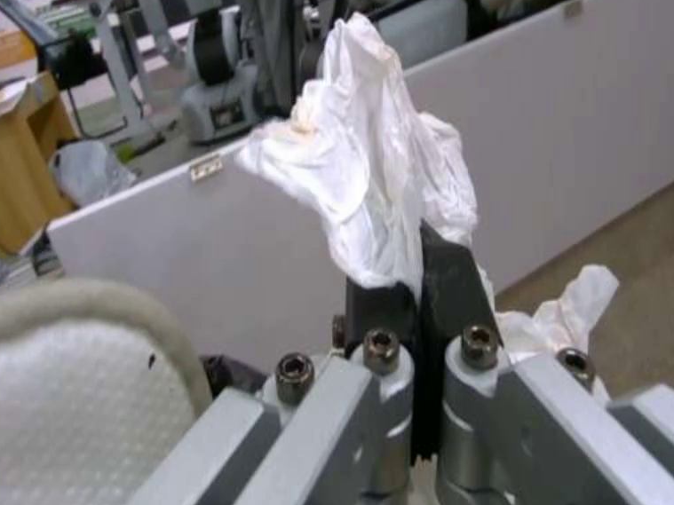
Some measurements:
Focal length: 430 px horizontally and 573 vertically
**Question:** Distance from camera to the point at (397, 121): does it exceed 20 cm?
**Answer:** No.

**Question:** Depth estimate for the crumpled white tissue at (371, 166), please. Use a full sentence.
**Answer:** The z-distance from the camera to the crumpled white tissue at (371, 166) is 11 cm.

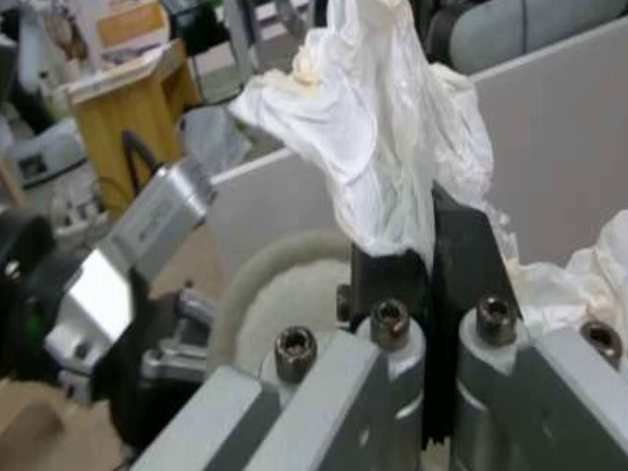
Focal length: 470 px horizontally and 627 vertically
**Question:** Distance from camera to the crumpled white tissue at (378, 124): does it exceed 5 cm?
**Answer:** Yes.

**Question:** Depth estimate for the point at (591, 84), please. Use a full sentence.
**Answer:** The z-distance from the camera to the point at (591, 84) is 64 cm.

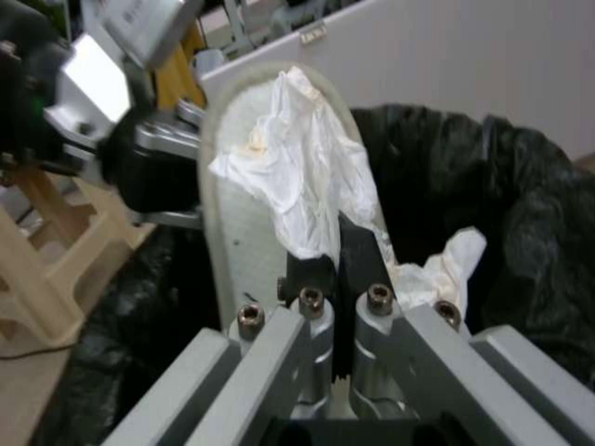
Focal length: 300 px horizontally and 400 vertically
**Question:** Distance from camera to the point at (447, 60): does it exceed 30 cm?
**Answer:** Yes.

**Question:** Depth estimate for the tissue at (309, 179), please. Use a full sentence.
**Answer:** The z-distance from the camera to the tissue at (309, 179) is 11 cm.

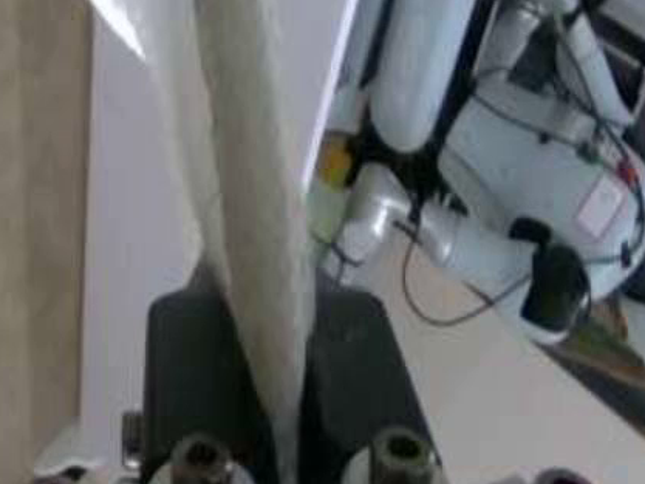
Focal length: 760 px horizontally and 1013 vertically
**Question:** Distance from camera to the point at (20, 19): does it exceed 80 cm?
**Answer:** Yes.

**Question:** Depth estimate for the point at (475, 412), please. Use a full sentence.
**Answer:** The z-distance from the camera to the point at (475, 412) is 231 cm.

